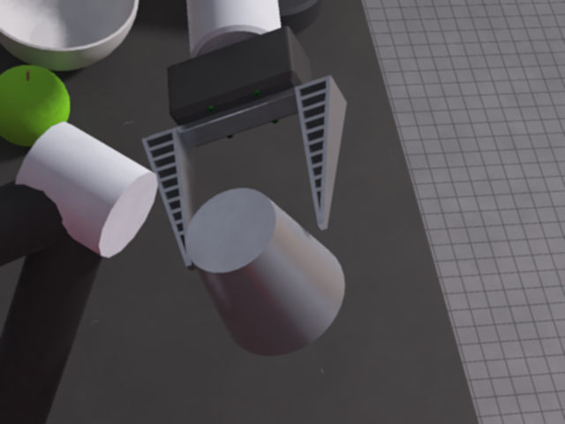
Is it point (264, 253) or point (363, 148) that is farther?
point (363, 148)

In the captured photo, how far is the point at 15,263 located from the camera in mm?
1211

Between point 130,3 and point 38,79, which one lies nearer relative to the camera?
point 38,79

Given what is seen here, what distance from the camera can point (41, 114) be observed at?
1.25m

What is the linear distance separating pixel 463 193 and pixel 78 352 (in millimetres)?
1326

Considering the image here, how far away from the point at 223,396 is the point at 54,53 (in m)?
0.33

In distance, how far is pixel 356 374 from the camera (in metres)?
1.18

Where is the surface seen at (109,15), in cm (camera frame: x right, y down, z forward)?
(-15.5, -17.6, 137.3)

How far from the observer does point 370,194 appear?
129.8cm

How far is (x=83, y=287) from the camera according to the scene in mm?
926

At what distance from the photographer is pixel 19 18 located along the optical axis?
136.8 centimetres

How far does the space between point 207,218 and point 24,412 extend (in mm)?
168

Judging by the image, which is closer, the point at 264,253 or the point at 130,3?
the point at 264,253

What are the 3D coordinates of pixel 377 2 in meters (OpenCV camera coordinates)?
(0.165, -0.364, 2.664)

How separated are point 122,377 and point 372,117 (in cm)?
35.1

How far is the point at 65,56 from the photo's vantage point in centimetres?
129.1

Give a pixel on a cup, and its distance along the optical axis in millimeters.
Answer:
[264,273], 931 millimeters

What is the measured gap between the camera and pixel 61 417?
113.0 centimetres
